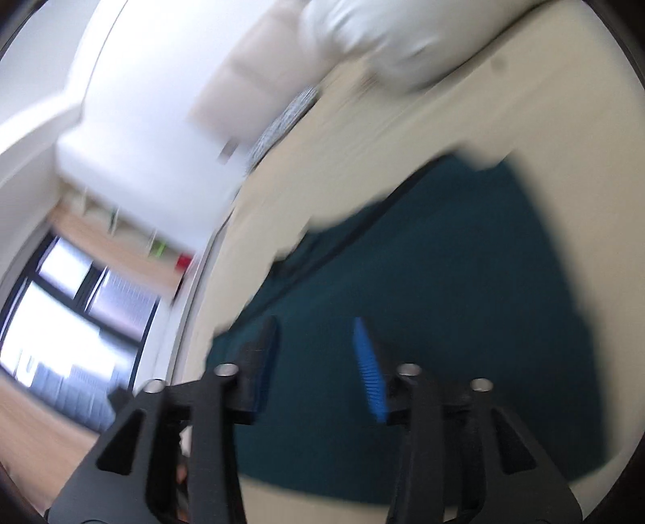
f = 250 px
(1) Find the distance between the spot at (208, 140) and the camera. Don't use digits.
Solution: one hundred fifty-eight centimetres
(2) Estimate how far from the lens the spot at (123, 236) is. Don't use digits.
Solution: two hundred nine centimetres
(3) The spot at (250, 386) is how far from the camera? Don't use digits.
Solution: seven centimetres
(4) Does the camera see the spot at (125, 294) at a greater distance than the spot at (440, 206)? Return a boolean.
Solution: true
(5) Tell me the distance from the viewpoint to the spot at (496, 207). Don't use digits.
Solution: thirteen centimetres
(6) What's the depth to the spot at (411, 300)? Don't use digits.
Solution: fifteen centimetres
